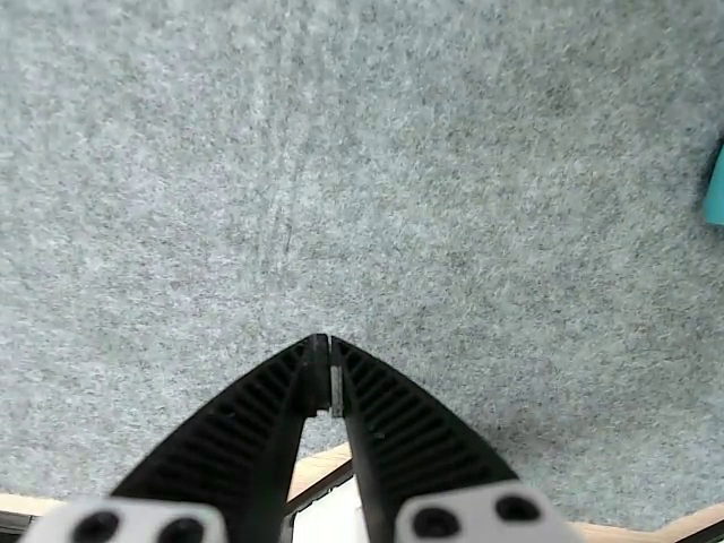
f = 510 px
Q: For the surface at column 717, row 449 and the surface at column 306, row 301, how much farther from the camera is the first? No need to be exact.
A: 2 in
Q: Find the distance between the surface at column 229, row 325 and the camera. No need to be exact.
A: 9 in
Q: If I'm looking through this camera, how far away is the surface at column 644, row 348? No need to be exact.
A: 9 in
Q: Find the real distance, not the image one, between the surface at column 306, row 301 and the surface at column 644, row 348. No need to be exact.
A: 6 in
